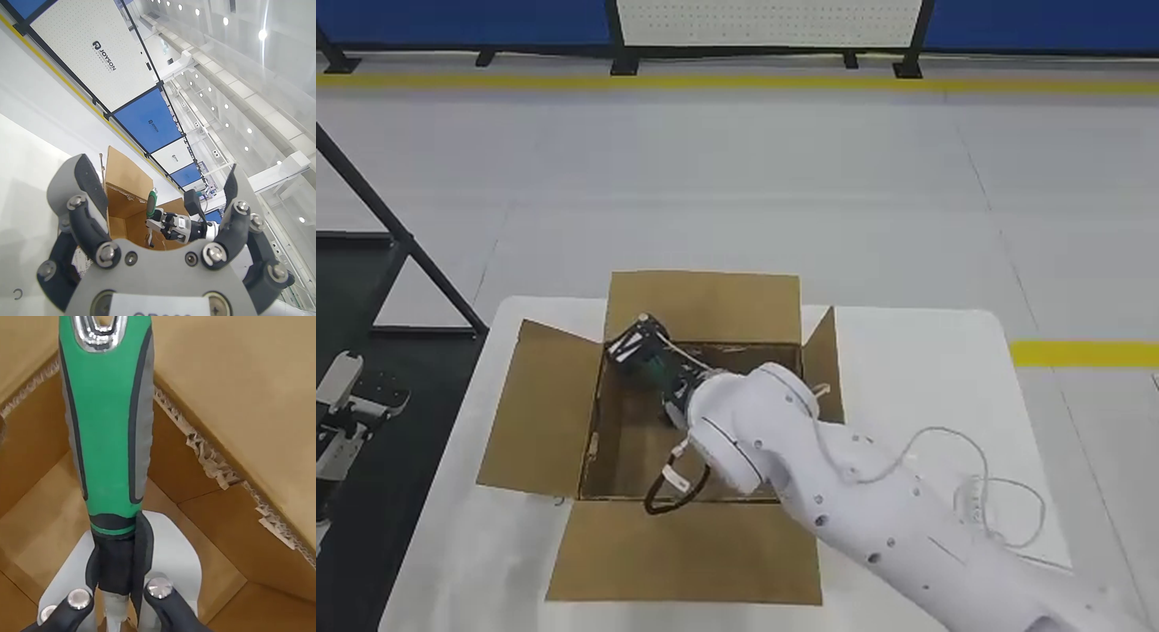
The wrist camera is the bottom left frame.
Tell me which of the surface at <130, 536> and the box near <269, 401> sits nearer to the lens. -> The surface at <130, 536>.
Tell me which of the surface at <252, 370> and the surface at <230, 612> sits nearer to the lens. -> The surface at <252, 370>.
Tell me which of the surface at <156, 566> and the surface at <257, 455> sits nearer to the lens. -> The surface at <156, 566>.
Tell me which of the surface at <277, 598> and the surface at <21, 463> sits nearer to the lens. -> The surface at <21, 463>.
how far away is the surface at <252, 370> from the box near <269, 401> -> About 0.9 inches.
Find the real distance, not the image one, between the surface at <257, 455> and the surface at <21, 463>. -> About 7.8 inches.
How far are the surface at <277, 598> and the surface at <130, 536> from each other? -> About 9.7 inches.
